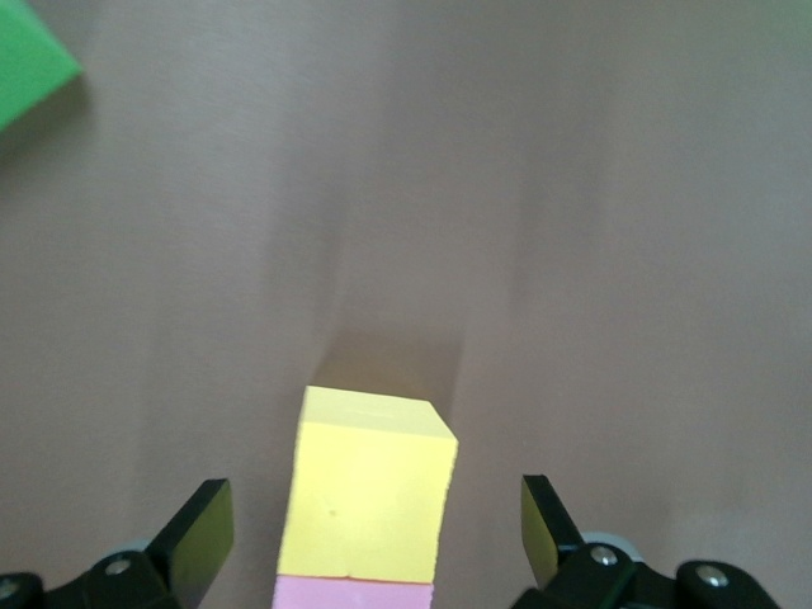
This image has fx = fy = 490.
Prompt: What direction should the gripper shift laterally to get farther from the green block near 34,64?
Response: Right.

Prompt: Would the gripper fingertips be able to reach the yellow block near 376,456 by moving at most 6.3 centimeters in a straight line?
Response: Yes.

Prompt: In image coordinates, must the yellow block near 376,456 move up or down to reach the green block near 34,64?
Response: Up.

Prompt: fingertips past the green block near 34,64 after moving the gripper 3.3 centimeters forward?
Response: No.

